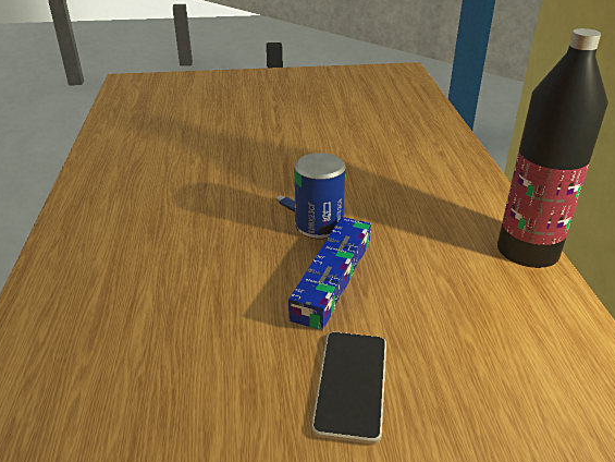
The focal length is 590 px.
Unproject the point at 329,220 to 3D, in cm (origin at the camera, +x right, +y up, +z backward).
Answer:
(3.2, 1.5, -87.3)

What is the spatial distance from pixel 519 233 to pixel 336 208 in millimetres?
256

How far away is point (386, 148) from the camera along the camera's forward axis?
3.734ft

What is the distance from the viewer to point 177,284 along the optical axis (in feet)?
2.641

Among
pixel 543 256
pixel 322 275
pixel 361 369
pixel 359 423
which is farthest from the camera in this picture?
pixel 543 256

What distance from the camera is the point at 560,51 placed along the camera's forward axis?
1.419 metres

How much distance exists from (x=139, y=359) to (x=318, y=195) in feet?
1.080

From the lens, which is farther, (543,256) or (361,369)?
(543,256)

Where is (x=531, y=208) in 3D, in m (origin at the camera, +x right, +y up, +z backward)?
(0.297, 0.029, -0.792)

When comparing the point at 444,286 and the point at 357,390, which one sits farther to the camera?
the point at 444,286

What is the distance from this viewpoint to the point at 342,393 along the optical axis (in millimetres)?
642

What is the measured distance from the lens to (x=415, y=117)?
1.258 metres

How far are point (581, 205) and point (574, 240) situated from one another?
0.089m

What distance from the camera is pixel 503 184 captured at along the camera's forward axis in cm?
102.7

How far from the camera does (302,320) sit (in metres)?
0.736

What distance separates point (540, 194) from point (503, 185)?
25.2cm

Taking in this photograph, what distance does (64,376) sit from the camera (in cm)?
67.1
